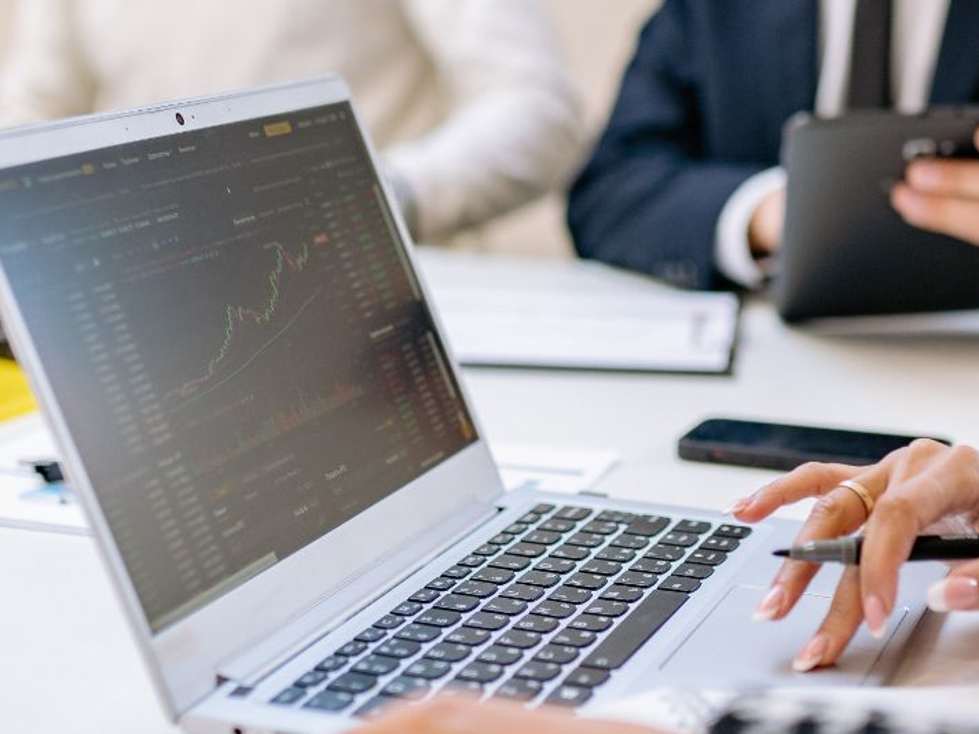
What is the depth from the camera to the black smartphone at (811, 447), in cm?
104.3
